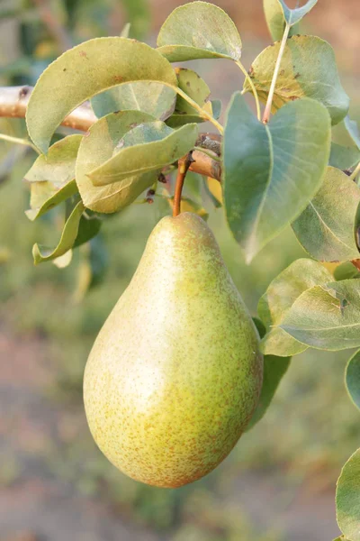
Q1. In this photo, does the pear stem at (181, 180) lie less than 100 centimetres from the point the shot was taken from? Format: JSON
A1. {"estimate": true}

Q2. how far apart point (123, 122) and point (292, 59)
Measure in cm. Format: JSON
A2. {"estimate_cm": 7.2}

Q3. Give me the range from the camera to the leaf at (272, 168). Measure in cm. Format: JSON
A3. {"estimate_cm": 38.6}

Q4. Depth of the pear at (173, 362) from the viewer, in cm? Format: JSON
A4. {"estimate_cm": 45.8}

